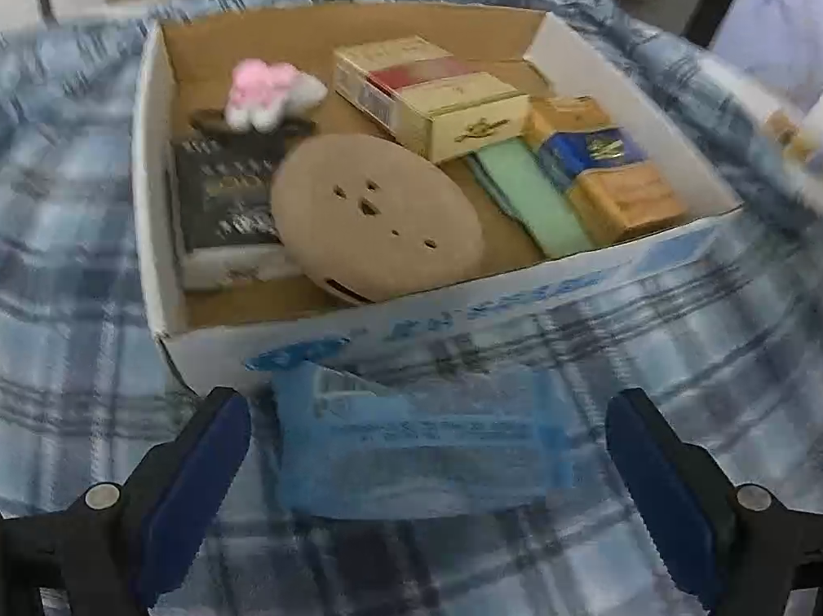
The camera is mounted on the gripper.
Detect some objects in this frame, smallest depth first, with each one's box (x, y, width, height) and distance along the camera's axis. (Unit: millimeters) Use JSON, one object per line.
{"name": "blue plastic packet", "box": [273, 363, 301, 157], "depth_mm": 121}
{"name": "white cardboard box", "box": [132, 7, 608, 387], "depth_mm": 128}
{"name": "black box", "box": [171, 134, 128, 156], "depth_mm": 157}
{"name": "round beige object", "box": [272, 134, 212, 170], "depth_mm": 167}
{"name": "pink and white toy", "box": [224, 59, 103, 73], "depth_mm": 201}
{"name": "beige and red box", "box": [334, 37, 195, 126], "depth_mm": 206}
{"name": "green sponge", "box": [470, 139, 124, 119], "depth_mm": 227}

